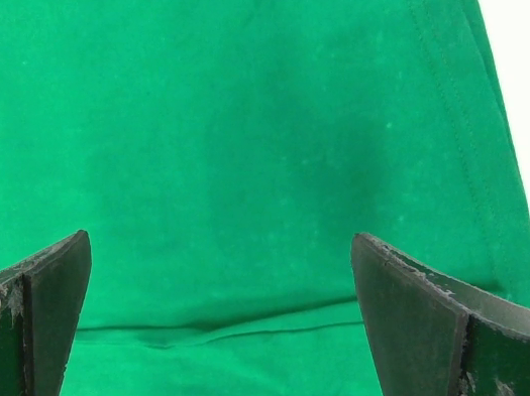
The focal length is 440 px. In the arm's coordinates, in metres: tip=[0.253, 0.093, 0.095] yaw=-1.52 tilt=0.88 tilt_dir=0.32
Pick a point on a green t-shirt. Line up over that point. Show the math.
Green t-shirt: pixel (214, 99)
Going straight down, the gripper lands at: (270, 216)
Gap right in the image ≈ -0.030 m
Gap up in the image ≈ 0.062 m
Image right, in the arm's axes = (cos(yaw), sin(yaw)) = (cos(-1.52), sin(-1.52)) = (0.051, -0.999)
Image up, in the arm's axes = (-sin(yaw), cos(yaw)) = (0.999, 0.051)
Move = gap right × image right + gap up × image up = -0.030 × (0.051, -0.999) + 0.062 × (0.999, 0.051) = (0.060, 0.033) m
New position = tip + move = (0.253, 0.093) + (0.060, 0.033) = (0.313, 0.126) m
Distance to move = √(0.060² + 0.033²) = 0.068 m
Lined up before the move (within 0.02 m)? 0.068 ≥ 0.02, so no
